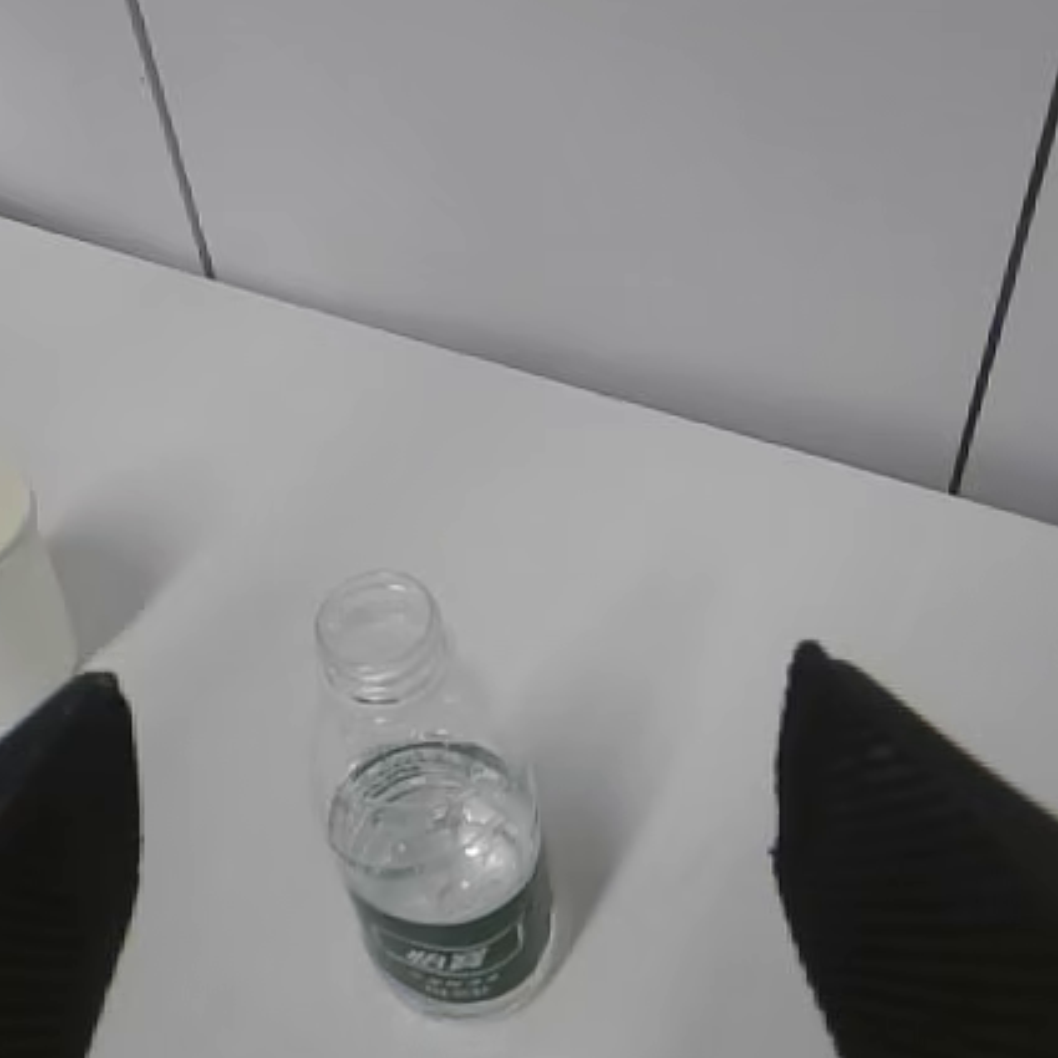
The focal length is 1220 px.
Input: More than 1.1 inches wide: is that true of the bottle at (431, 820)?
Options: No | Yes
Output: Yes
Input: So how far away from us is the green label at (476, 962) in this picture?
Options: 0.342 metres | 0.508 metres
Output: 0.342 metres
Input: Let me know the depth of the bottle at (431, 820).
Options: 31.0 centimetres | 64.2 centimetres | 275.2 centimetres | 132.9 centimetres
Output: 31.0 centimetres
